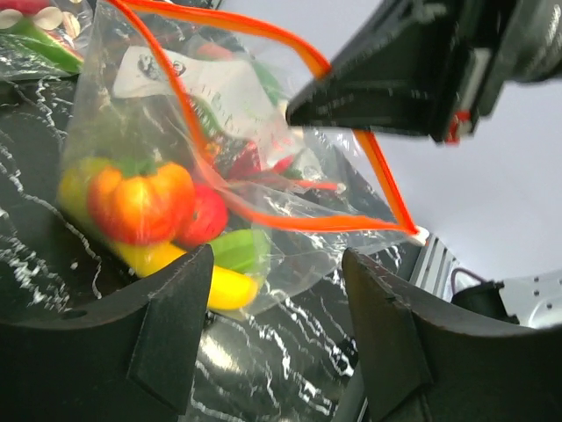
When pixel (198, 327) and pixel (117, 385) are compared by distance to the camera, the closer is pixel (117, 385).
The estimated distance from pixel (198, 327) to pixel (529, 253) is 30.2 in.
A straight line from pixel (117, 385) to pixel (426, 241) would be 29.7 in long.
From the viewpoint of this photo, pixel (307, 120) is 7.8 in away.
